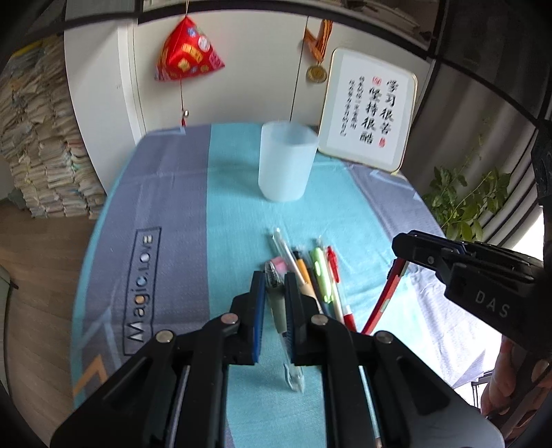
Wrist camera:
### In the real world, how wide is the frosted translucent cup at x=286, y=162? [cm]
7.0 centimetres.

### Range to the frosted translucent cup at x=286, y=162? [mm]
246 millimetres.

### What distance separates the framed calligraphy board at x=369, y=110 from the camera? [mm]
350 millimetres.

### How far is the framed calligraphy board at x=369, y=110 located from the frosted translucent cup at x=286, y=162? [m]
0.254 metres.

